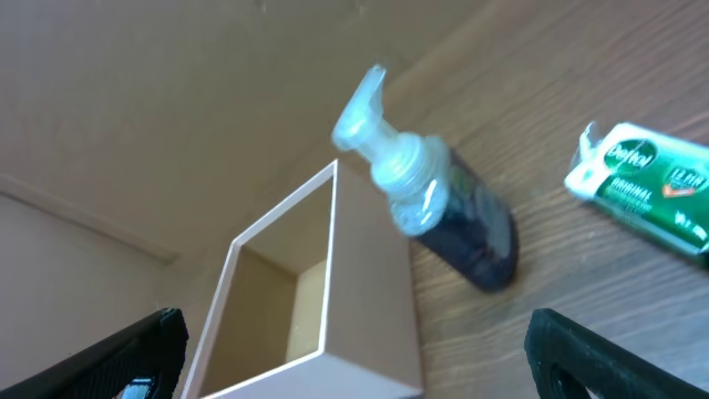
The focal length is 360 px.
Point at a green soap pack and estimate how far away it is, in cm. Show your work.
Position in the image: (649, 190)
Edge pixels: (631, 226), (679, 138)
Apparent size = sqrt((679 - 631)**2 + (226 - 138)**2) = 100 px
True size ~ 5.8 cm
Distance = focal length * true size / apparent size = 360 * 5.8 / 100 = 20.9 cm
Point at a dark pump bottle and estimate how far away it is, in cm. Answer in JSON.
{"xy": [444, 205], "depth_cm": 22.5}
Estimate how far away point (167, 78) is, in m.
0.639
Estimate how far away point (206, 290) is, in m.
0.710
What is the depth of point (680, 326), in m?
0.185
